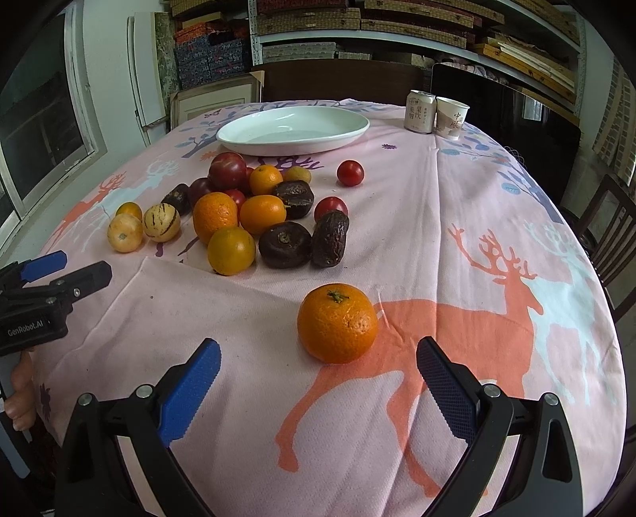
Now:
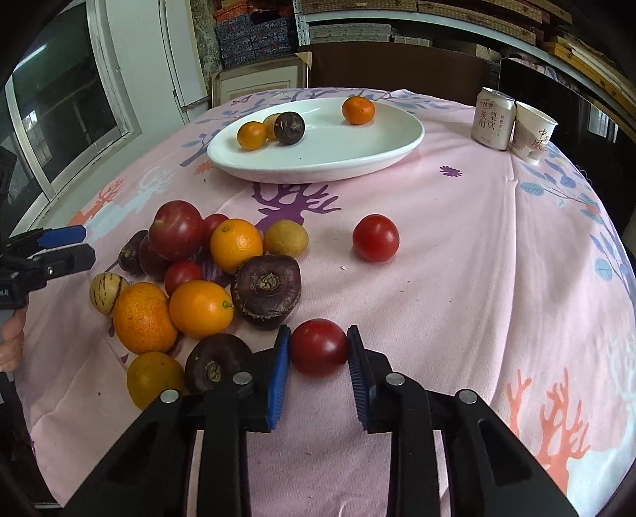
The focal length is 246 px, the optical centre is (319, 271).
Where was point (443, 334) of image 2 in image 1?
[400, 211]
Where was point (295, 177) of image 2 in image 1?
[290, 149]
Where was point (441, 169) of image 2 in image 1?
[383, 146]
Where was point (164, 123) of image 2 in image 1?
[127, 142]
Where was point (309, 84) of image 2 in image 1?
[262, 100]
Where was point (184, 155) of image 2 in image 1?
[181, 151]
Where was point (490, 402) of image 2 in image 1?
[440, 236]
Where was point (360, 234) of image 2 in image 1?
[341, 170]
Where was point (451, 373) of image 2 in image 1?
[411, 225]
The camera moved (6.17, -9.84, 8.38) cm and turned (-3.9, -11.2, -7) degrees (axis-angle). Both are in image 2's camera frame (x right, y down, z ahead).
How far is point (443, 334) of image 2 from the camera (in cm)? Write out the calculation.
In image 1: (400, 211)
Lens distortion: too large to triangulate
Depth by eye: about 12.4 cm
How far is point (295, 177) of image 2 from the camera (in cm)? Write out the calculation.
In image 1: (290, 149)
Lens distortion: too large to triangulate
Depth by eye: about 18.7 cm
